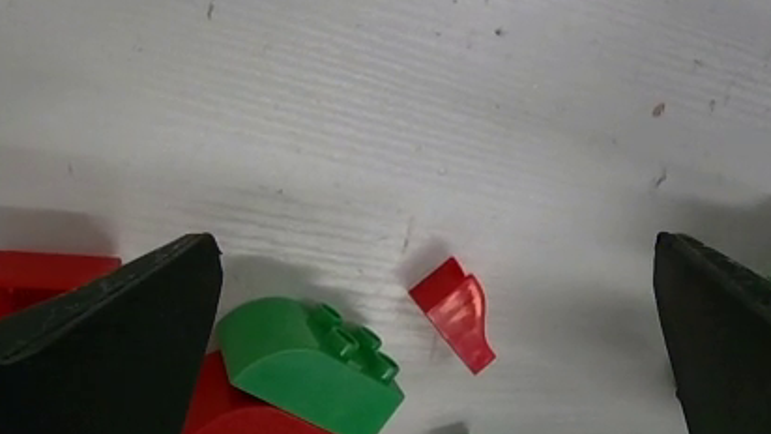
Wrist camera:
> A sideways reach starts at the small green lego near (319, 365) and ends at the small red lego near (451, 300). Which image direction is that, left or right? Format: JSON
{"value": "right"}
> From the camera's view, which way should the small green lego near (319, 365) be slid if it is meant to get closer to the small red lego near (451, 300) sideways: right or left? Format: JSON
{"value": "right"}
